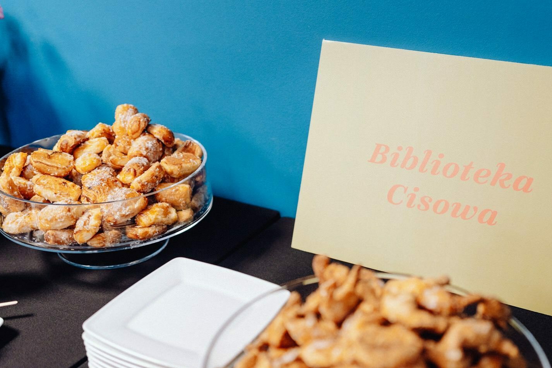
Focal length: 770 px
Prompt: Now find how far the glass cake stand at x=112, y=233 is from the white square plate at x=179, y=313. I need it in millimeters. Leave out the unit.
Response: 199

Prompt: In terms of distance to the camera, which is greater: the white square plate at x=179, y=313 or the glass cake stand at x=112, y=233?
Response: glass cake stand

